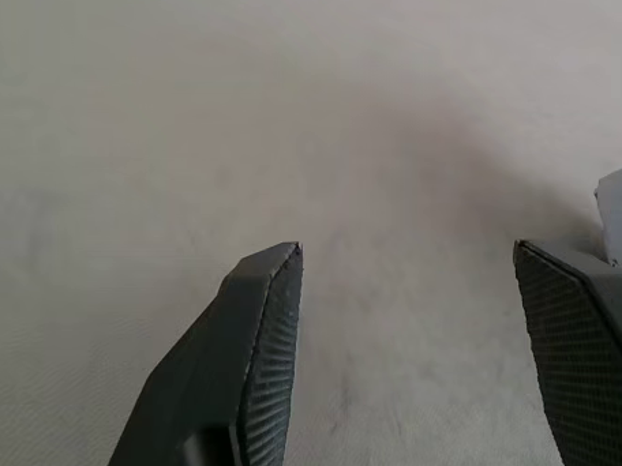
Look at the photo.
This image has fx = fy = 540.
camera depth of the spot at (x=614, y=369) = 6.3 cm
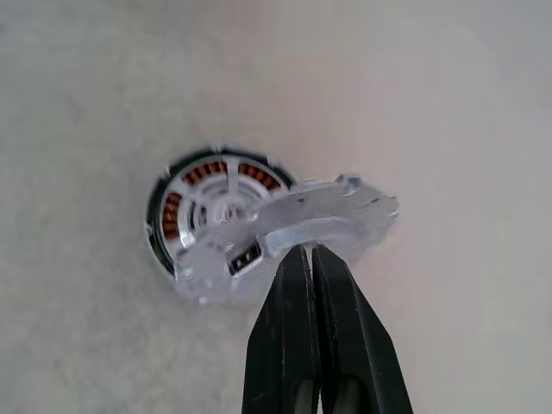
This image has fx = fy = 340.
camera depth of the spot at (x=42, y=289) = 17.3 cm
